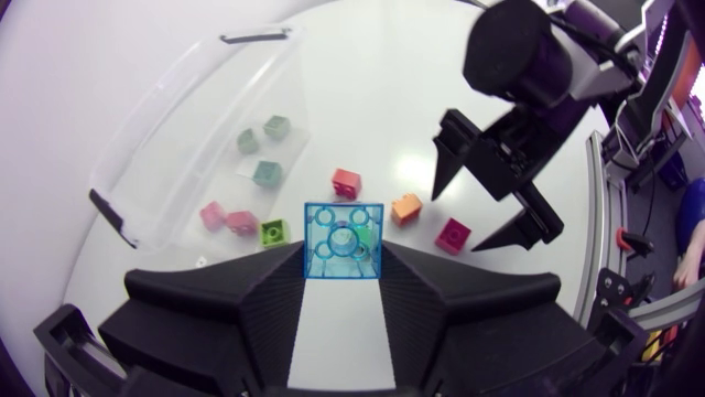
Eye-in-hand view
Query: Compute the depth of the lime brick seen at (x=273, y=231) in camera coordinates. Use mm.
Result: 297 mm
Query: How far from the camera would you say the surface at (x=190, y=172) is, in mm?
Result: 165 mm
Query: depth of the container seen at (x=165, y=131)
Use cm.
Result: 27.9 cm
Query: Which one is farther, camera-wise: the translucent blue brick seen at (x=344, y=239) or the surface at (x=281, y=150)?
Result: the surface at (x=281, y=150)
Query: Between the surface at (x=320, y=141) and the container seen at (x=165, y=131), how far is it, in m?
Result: 0.234 m
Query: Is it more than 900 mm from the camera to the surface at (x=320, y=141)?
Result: no
